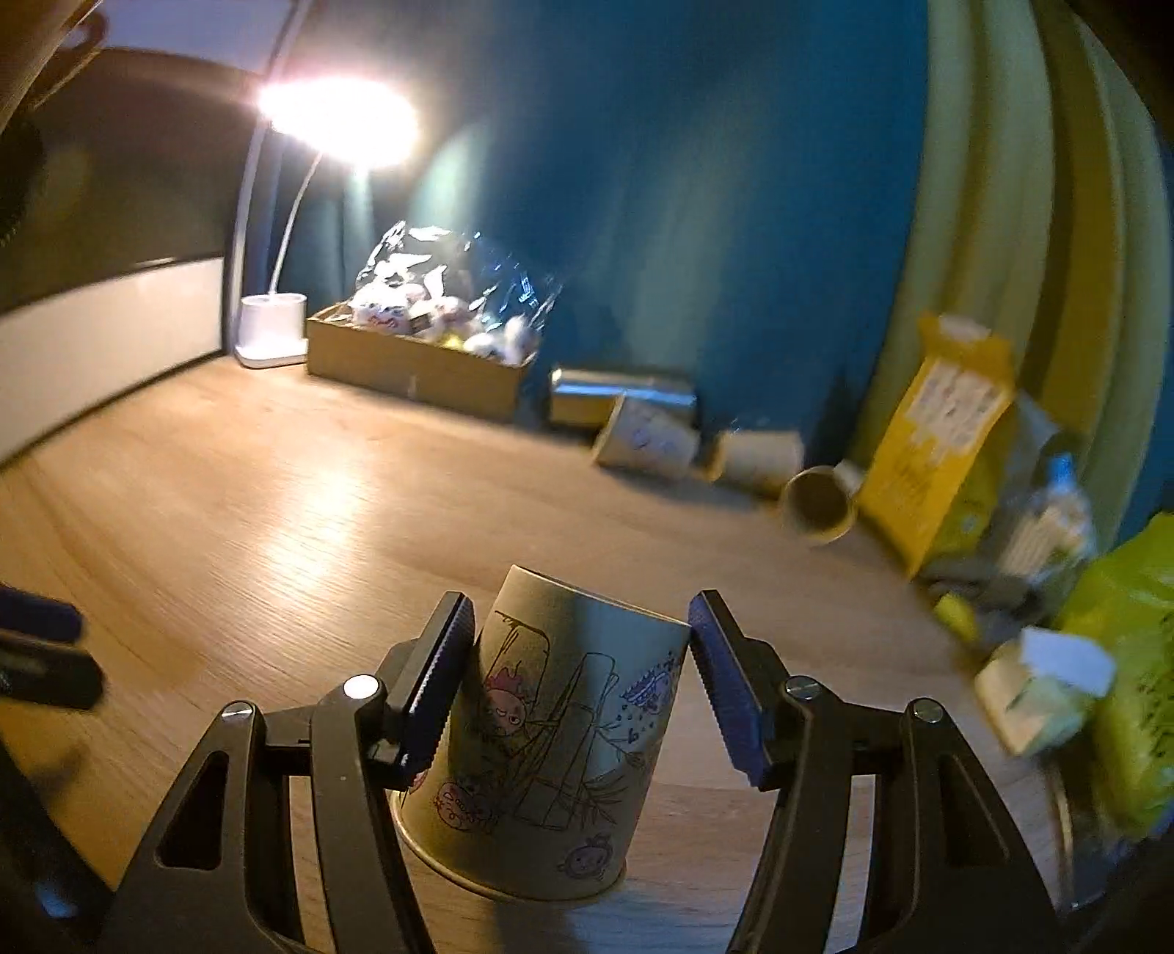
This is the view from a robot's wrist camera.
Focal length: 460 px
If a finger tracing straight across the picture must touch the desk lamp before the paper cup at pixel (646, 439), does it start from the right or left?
left
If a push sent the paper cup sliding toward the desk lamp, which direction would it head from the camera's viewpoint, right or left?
left
